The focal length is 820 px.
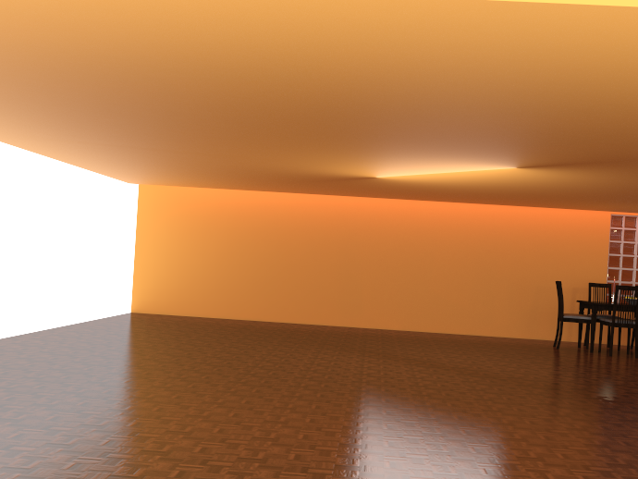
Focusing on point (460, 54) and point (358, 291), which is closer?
point (460, 54)

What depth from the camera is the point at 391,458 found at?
3669 millimetres

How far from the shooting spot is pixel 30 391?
479cm

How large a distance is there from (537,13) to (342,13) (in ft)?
2.11

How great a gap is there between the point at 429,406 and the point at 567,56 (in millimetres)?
2617

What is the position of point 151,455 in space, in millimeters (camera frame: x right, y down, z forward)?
(-713, 917, 3469)

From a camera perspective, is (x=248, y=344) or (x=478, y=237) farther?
(x=478, y=237)

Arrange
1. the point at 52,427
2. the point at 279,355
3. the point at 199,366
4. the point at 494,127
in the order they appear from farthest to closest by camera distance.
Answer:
the point at 279,355 → the point at 199,366 → the point at 494,127 → the point at 52,427

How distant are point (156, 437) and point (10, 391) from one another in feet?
4.62

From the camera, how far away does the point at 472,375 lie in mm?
6695

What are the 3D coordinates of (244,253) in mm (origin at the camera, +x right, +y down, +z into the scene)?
(-1002, 195, 11070)

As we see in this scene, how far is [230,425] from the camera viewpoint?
4.17 metres

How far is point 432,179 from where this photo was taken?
7935 millimetres

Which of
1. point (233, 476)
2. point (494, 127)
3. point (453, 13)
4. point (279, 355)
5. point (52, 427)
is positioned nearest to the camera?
point (453, 13)

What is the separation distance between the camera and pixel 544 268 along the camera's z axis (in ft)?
35.4

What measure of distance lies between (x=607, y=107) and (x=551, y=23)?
145cm

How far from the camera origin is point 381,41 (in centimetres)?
312

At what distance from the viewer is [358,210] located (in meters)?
11.0

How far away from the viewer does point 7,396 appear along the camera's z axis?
461 cm

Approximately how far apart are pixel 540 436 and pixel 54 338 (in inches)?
190

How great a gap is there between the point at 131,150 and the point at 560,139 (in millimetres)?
3711

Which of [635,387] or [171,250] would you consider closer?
[635,387]

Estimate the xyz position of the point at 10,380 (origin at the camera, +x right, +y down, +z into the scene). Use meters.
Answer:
(-1.93, 0.88, 5.14)
